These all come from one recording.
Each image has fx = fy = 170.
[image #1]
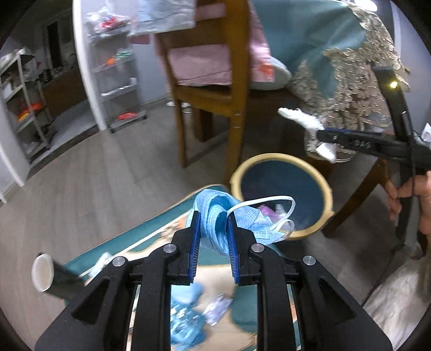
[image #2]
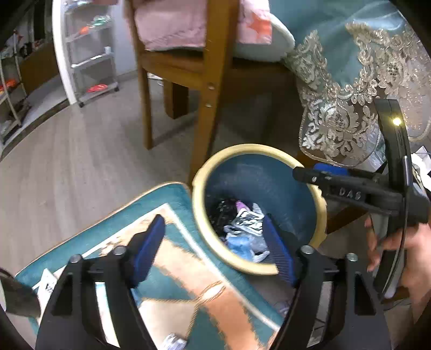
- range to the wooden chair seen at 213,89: 26.5 centimetres
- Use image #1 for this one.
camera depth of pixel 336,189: 69.3 centimetres
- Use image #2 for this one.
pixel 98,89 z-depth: 88.1 centimetres
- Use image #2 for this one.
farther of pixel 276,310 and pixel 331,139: pixel 331,139
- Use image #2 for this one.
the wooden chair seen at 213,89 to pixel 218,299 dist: 34.2 centimetres
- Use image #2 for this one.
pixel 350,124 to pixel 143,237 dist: 34.0 centimetres
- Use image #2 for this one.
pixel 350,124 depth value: 21.3 centimetres
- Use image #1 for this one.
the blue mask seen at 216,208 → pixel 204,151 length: 81.1 centimetres
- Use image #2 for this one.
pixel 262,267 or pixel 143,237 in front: pixel 143,237
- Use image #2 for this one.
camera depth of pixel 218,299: 19.7 centimetres
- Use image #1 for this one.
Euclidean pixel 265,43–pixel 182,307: 54.0 centimetres
